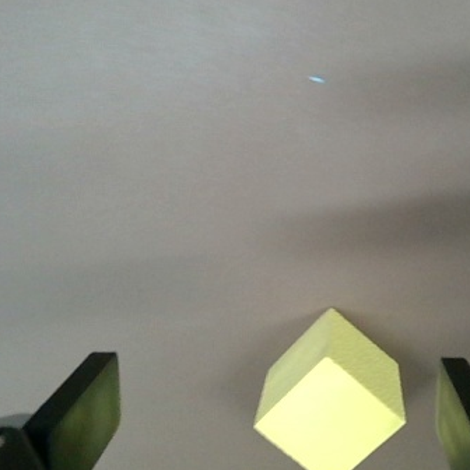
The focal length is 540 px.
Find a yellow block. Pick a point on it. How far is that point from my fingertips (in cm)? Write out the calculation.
Where the fingertips would meet: pixel (279, 384), depth ≈ 16.4 cm
Yellow block: pixel (329, 414), depth ≈ 30.3 cm
Forward = object depth − fingertip depth = 30.3 − 16.4 = 13.9 cm
Right of the fingertips ≈ 1.9 cm
Down from the fingertips ≈ 7.0 cm
Total distance = √(forward² + right² + down²) = √(13.9² + 1.9² + 7.0²) = 15.7 cm
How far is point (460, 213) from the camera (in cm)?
33.2
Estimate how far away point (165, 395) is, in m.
0.376
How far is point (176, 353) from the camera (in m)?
0.368
